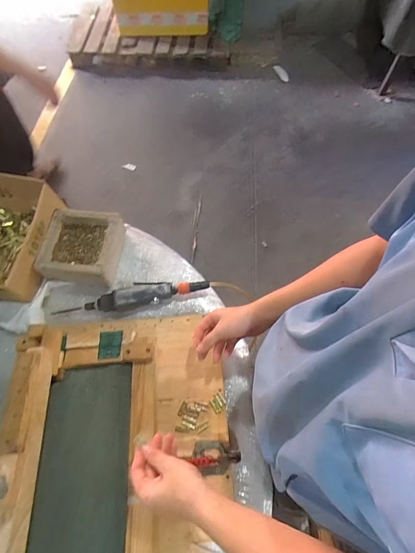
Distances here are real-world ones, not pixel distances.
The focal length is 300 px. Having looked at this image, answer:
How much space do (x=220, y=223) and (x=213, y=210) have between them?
3.61 inches

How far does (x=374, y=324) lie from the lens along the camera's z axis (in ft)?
0.760

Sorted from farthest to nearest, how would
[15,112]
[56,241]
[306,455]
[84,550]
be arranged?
[15,112], [56,241], [84,550], [306,455]

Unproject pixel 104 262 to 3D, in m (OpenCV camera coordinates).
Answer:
(-0.237, -0.032, 0.697)

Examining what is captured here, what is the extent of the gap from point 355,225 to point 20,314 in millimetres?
1697

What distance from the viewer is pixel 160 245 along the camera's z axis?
800mm

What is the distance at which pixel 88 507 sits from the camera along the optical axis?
51.6 cm

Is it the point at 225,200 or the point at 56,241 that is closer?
the point at 56,241

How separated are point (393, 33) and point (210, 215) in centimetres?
165.6

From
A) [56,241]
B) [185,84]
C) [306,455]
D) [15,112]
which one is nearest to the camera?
[306,455]

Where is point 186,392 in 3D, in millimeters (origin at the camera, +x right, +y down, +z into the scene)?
(-43, 240, 623)

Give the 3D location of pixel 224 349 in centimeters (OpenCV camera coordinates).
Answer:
(3.4, 14.4, 59.7)

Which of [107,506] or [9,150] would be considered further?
[9,150]

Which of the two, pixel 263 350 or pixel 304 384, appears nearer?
pixel 304 384

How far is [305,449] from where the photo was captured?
301 millimetres

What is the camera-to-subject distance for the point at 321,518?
1.254 feet

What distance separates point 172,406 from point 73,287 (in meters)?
0.373

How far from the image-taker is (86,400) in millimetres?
589

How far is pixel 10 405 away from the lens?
19.75 inches

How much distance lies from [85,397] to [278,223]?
1.449m

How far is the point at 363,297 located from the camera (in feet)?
0.892

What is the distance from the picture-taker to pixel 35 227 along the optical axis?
2.281 feet

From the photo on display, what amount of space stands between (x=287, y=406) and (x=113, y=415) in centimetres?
37.4
